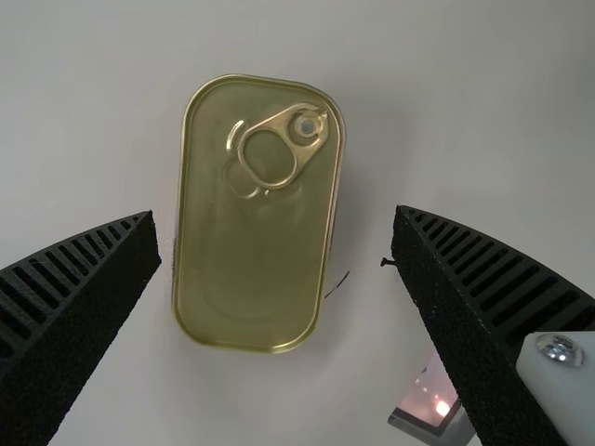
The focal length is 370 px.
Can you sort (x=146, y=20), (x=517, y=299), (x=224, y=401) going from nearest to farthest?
(x=517, y=299), (x=146, y=20), (x=224, y=401)

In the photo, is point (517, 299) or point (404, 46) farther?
point (404, 46)

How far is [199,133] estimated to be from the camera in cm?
13.2

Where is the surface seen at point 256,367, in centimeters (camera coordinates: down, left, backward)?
(8.0, 2.3, -20.0)

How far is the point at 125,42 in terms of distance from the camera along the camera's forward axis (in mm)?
167

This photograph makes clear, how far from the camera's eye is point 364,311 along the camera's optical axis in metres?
0.200

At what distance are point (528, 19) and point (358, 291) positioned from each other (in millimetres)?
162

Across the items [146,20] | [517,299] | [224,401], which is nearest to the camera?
[517,299]

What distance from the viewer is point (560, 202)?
0.198m

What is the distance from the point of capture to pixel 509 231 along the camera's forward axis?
198mm

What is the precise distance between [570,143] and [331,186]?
14.6 centimetres

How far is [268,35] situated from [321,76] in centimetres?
3.1

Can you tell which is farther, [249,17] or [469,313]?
[249,17]

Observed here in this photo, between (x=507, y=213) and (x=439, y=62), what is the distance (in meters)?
0.088

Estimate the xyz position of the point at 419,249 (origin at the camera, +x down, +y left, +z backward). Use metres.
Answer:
(0.008, -0.034, -0.103)

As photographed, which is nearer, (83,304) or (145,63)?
(83,304)

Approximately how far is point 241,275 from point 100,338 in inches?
2.37

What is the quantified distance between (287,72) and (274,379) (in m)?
0.162

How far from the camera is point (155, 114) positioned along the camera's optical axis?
17.4cm

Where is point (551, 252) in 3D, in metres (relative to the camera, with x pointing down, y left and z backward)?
(0.017, -0.142, -0.203)

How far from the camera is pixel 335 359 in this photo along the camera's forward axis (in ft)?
0.666

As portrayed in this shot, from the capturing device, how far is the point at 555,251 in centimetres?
20.3

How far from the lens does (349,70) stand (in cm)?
17.8
